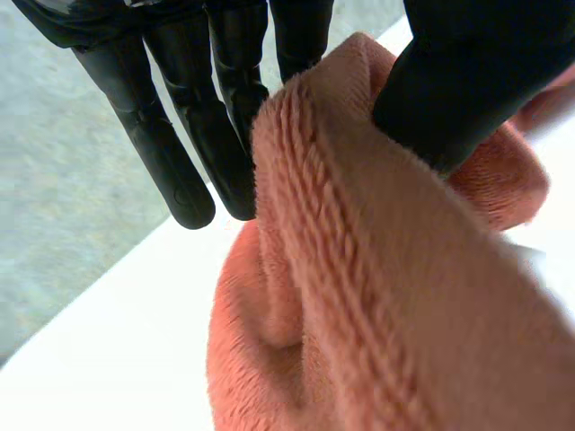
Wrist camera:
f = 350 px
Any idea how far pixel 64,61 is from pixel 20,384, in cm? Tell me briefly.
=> They're about 50.7 cm apart.
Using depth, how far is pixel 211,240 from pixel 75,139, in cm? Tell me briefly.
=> Estimated: 35.1 cm.
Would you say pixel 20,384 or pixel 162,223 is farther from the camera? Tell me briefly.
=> Pixel 162,223 is farther.
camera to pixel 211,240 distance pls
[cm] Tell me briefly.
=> The depth is 47.2 cm.
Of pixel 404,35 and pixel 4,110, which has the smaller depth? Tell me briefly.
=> Looks like pixel 4,110.
